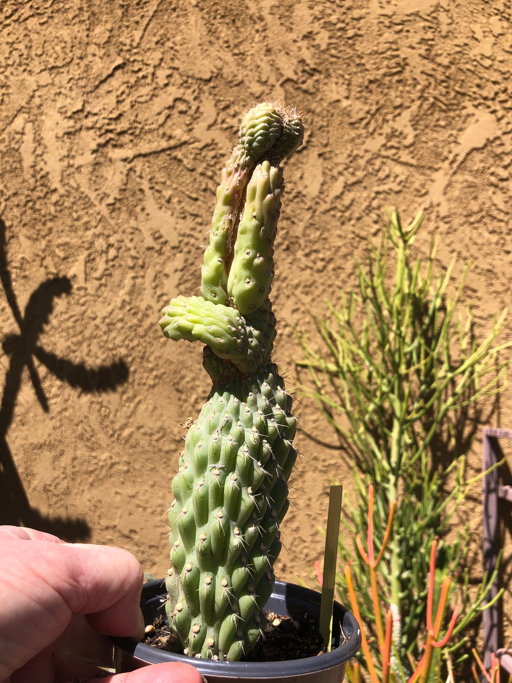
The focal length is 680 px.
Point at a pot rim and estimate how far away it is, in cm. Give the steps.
Position in the image: (254, 667)
Endpoints: (115, 645), (359, 638)
Span in the image = sqrt((359 - 115)**2 + (645 - 638)**2) = 244 px
True span ~ 8.8 cm
Depth = focal length * true span / span in the image = 680 * 8.8 / 244 = 24.5 cm
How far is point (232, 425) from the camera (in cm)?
26.5
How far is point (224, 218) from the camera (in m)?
0.281
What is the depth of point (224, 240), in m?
0.282
